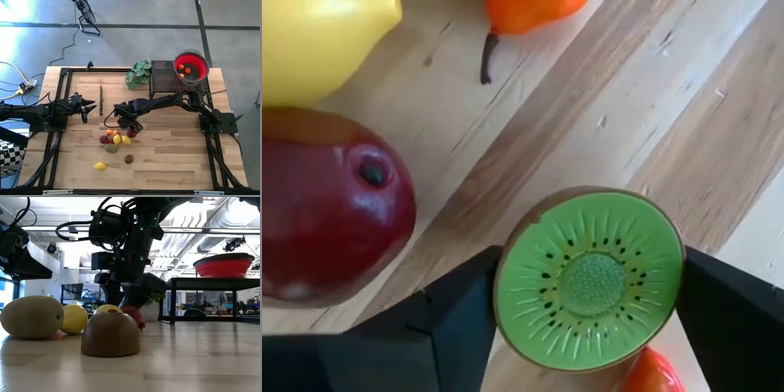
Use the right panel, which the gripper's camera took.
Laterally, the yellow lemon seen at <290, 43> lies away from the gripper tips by 7 centimetres to the left.
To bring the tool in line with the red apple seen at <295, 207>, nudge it left.
